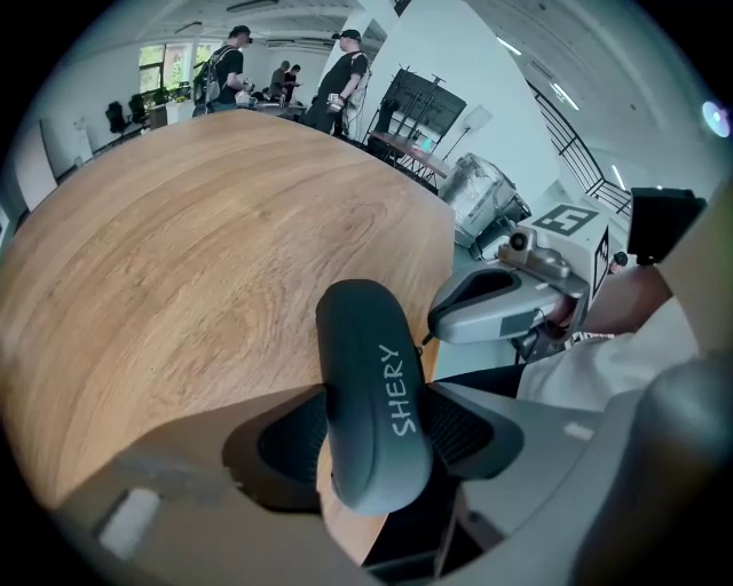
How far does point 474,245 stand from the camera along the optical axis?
6.657ft

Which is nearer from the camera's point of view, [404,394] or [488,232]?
[404,394]

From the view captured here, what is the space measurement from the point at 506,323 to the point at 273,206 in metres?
0.268

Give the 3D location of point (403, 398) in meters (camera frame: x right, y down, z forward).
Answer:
(0.016, 0.050, 0.078)

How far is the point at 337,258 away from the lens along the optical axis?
0.189m

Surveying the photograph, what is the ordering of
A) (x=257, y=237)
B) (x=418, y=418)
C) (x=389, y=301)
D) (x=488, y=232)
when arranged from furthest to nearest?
(x=488, y=232) > (x=257, y=237) > (x=389, y=301) > (x=418, y=418)

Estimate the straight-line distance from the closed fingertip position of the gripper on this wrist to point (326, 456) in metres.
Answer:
0.089

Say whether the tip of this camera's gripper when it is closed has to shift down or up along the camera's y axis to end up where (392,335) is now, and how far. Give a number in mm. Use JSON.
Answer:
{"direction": "up", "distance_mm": 33}

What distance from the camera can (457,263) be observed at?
178.6 centimetres

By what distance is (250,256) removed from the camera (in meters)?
0.144

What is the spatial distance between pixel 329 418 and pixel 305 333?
7.2 cm

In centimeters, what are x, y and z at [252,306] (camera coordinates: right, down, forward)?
(-9.8, 0.7, 12.6)

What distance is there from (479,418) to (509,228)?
2.618 meters

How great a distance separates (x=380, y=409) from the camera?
0.242 ft

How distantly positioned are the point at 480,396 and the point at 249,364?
143 millimetres

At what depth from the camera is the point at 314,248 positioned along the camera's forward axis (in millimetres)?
182

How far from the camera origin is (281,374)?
113 mm

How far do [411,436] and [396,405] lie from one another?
0.059 ft

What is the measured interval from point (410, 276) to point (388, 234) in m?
0.078

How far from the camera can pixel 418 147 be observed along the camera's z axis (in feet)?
3.758

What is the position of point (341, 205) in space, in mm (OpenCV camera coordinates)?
(-45, -140, 240)

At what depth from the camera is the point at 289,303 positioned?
0.465ft

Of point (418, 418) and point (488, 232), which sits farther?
point (488, 232)

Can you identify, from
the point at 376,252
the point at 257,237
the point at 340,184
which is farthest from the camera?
the point at 340,184

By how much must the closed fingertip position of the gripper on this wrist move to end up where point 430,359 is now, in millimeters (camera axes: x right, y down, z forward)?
(53, 11, 60)

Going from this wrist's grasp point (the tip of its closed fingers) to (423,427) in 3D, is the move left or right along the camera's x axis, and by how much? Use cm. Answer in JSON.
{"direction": "right", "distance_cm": 1.8}
